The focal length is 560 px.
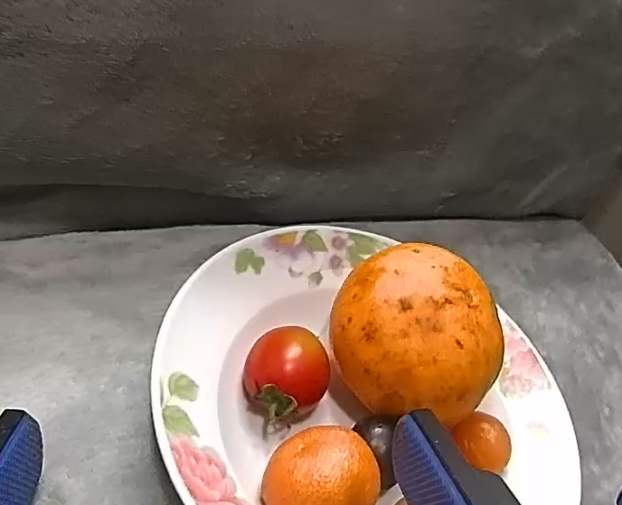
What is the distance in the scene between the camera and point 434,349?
0.608 ft

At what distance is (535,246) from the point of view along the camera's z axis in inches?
14.89

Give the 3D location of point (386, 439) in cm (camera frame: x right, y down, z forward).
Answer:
(2.8, 6.5, 18.5)

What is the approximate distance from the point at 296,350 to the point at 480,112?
0.186 m

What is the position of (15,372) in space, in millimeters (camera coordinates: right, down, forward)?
(-104, 43, 174)

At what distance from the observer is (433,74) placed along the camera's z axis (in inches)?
10.27

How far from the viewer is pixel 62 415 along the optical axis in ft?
0.560

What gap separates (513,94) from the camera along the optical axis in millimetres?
301

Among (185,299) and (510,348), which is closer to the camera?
(185,299)

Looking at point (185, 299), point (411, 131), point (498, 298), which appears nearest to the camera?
point (185, 299)

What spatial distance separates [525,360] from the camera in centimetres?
24.4

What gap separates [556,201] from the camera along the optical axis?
401 mm

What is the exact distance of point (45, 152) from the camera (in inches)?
7.70

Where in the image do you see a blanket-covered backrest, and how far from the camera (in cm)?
(49,13), 15.4 cm

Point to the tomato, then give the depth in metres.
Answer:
(288, 365), 0.192 metres

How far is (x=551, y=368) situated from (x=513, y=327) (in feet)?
0.211

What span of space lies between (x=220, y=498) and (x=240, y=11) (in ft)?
0.539

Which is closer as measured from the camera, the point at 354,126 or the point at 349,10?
the point at 349,10

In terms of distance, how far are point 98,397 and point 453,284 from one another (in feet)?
0.442
